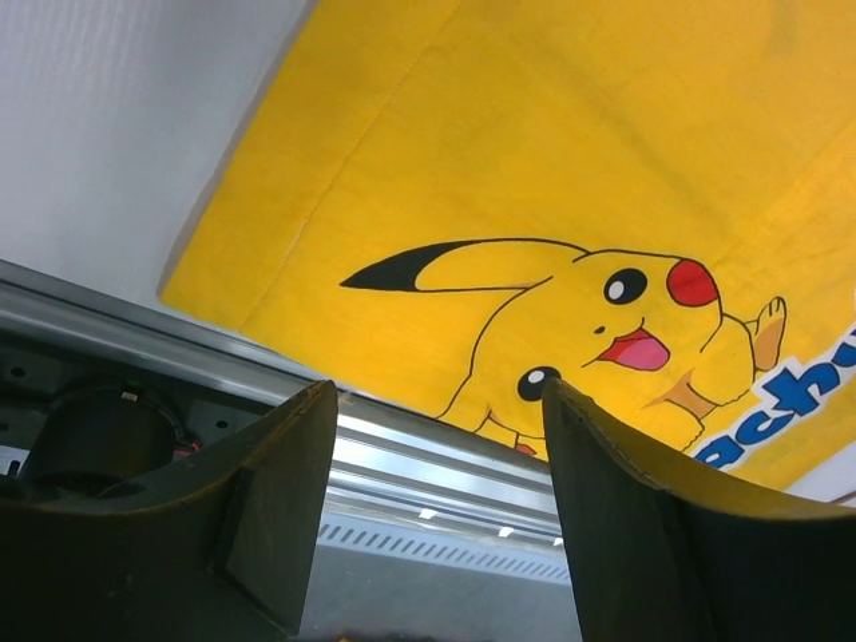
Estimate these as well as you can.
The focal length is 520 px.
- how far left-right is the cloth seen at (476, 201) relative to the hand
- 1.8 centimetres right, more or less.
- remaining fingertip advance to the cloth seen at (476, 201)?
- 12.9 centimetres more.
